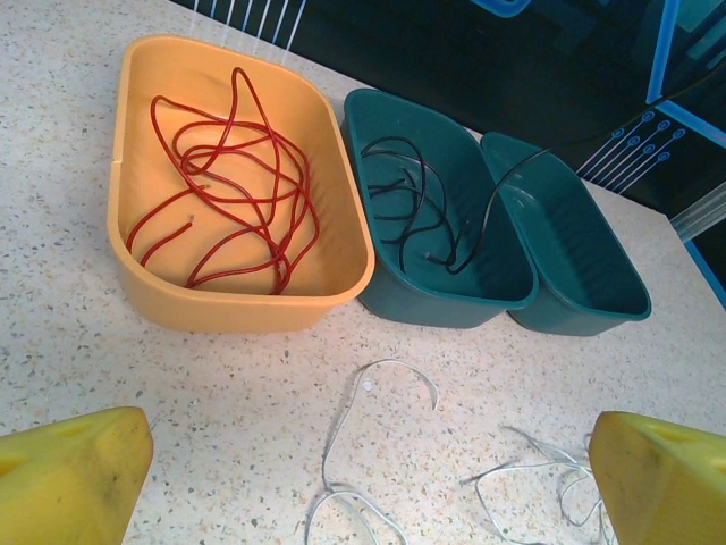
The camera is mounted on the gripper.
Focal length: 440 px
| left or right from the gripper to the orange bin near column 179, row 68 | left |
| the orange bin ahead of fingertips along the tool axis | 32.4cm |
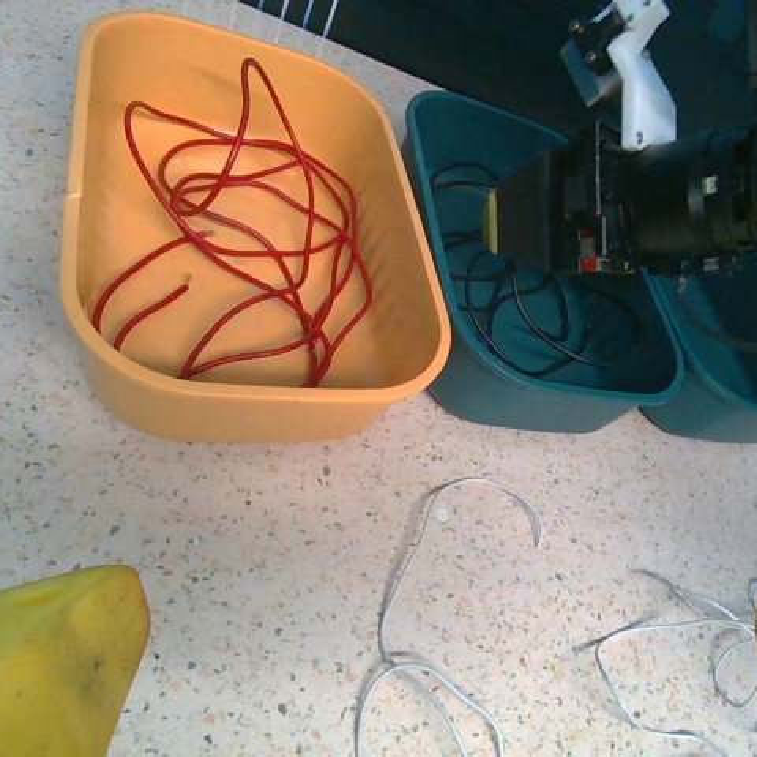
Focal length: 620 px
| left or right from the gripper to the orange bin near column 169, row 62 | left |
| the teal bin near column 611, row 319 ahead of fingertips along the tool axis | 33.1cm |
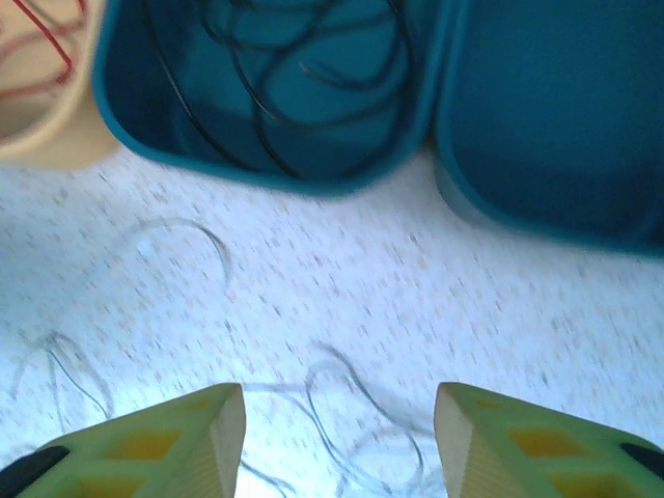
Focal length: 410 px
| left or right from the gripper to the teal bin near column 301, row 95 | left |
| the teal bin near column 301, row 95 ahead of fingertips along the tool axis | 20.4cm |
